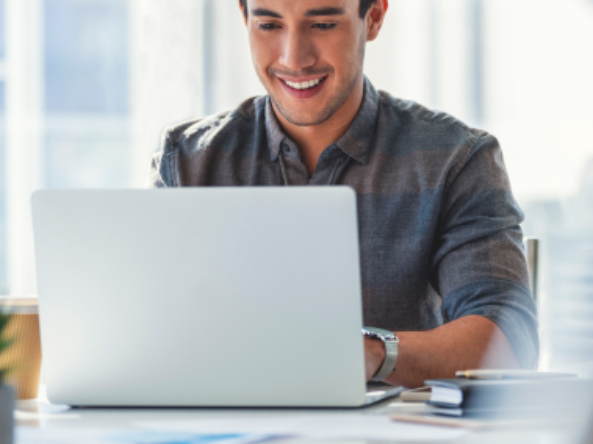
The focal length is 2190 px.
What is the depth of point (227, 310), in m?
2.145
